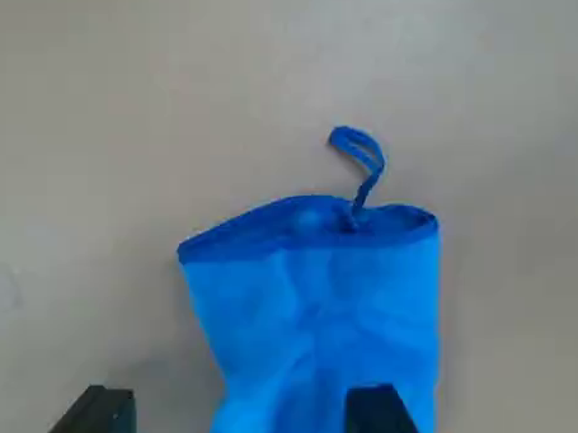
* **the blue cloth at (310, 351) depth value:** 198 mm
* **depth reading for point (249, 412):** 198 mm
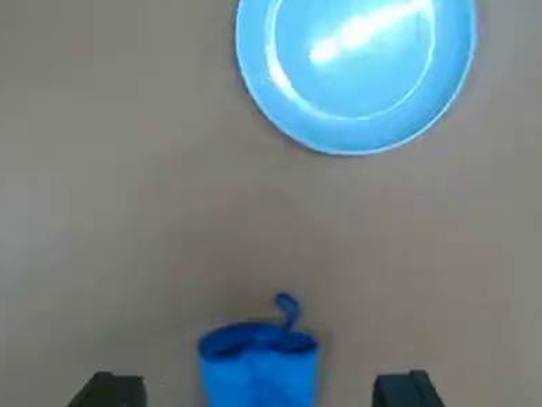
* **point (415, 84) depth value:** 458 mm
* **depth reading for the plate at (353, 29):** 453 mm
